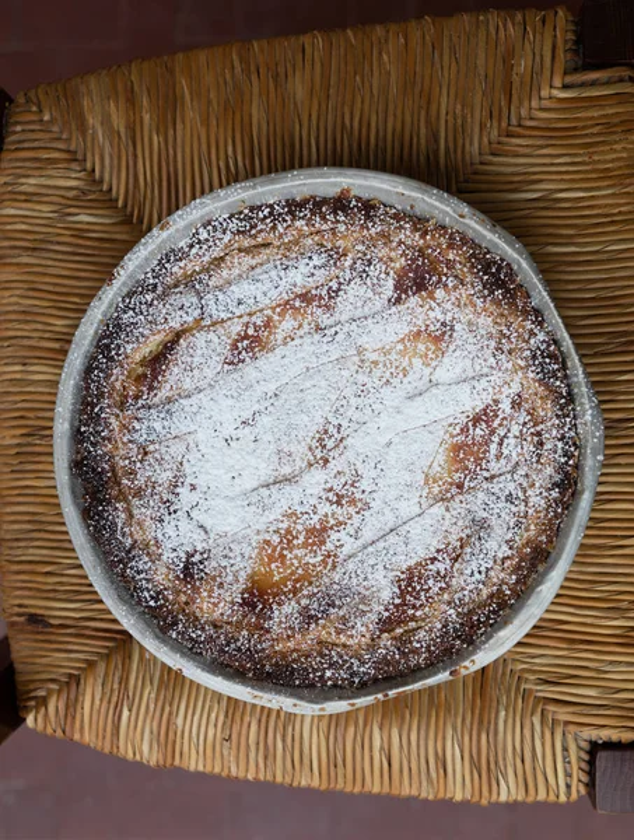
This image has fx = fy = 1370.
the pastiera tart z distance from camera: 0.667 m
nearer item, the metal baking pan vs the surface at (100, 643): the metal baking pan
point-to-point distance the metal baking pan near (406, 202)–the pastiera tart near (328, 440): 0.123 m
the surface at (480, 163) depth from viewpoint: 0.738 m
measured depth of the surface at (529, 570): 0.683 m
